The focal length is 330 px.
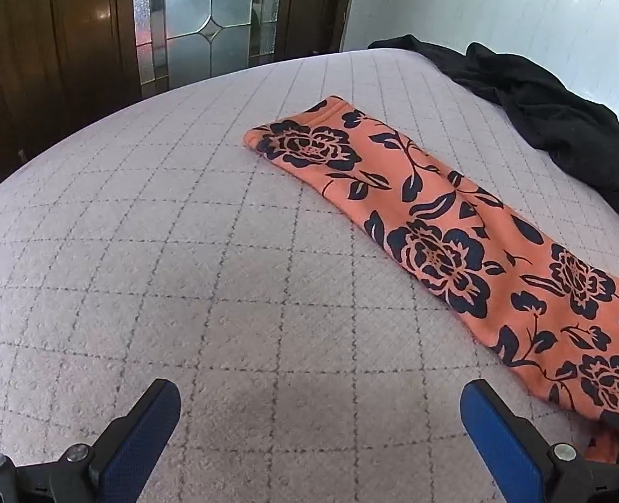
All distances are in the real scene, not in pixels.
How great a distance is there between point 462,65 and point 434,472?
1.857ft

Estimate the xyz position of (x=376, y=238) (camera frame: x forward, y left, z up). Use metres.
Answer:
(0.188, -0.038, 0.008)

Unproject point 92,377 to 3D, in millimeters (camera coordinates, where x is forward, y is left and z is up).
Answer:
(117, 97, -53)

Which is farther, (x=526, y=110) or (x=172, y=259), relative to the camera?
(x=526, y=110)

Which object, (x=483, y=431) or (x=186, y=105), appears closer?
(x=483, y=431)

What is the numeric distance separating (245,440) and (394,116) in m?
0.31

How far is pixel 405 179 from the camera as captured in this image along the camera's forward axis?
0.23 m

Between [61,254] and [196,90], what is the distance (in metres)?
0.23

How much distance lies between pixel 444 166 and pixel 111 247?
24.8 centimetres

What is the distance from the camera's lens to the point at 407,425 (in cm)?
12.3

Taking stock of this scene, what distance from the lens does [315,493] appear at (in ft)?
0.33

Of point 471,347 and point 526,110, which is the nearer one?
point 471,347

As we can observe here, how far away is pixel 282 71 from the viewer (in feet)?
1.19

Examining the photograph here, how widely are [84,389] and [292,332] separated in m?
0.10

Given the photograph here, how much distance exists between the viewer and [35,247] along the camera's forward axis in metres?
0.16

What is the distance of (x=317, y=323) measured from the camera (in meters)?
0.15

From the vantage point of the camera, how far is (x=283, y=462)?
108 millimetres

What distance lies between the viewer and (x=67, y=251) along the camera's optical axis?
15.8 cm

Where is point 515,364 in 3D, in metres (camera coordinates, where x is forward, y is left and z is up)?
(0.141, -0.107, -0.056)

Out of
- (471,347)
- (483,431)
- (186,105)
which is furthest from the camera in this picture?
(186,105)

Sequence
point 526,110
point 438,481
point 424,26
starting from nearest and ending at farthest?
1. point 438,481
2. point 526,110
3. point 424,26

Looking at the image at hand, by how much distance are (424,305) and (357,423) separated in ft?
0.24

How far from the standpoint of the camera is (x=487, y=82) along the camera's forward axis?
41.4 cm
